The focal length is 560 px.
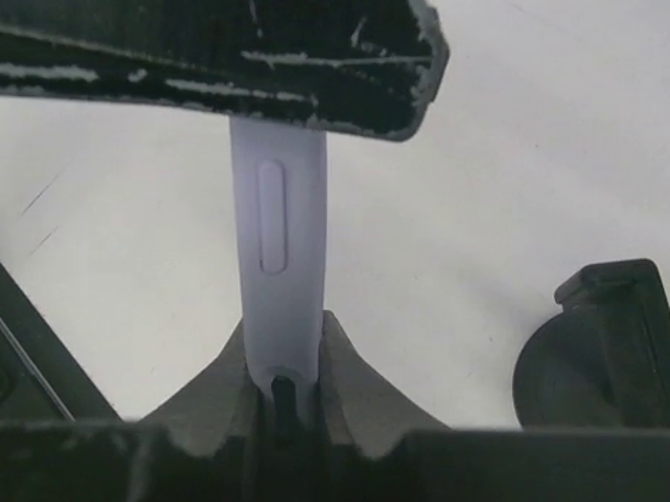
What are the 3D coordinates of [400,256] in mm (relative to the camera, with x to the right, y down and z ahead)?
(47, 4, 407)

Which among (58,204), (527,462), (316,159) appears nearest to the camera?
(527,462)

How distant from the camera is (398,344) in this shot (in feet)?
1.27

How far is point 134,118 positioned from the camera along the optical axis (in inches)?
19.55

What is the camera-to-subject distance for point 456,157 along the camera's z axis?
42.1cm

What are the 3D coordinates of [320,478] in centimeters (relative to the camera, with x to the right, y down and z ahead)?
(-0.3, 4.0, 9.8)

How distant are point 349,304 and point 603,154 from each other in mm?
205

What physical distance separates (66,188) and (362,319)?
0.968 ft

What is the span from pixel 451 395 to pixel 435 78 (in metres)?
0.33

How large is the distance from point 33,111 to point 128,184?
5.82 inches

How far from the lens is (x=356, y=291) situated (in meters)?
0.41

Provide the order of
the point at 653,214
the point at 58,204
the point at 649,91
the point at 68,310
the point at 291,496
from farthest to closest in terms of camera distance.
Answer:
1. the point at 58,204
2. the point at 68,310
3. the point at 649,91
4. the point at 653,214
5. the point at 291,496

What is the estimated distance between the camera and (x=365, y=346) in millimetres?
392

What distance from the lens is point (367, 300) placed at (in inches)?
15.81

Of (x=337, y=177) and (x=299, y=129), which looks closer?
(x=299, y=129)

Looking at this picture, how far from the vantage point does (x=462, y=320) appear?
384 millimetres

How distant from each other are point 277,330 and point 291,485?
32 millimetres

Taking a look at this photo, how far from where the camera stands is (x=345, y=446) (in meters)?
0.07

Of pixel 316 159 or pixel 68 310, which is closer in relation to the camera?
pixel 316 159

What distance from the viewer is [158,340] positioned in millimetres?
424

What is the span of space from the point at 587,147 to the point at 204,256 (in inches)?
11.52

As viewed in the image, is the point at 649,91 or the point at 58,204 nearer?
the point at 649,91

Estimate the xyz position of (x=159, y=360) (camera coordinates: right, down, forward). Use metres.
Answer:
(-0.134, 0.084, 0.419)
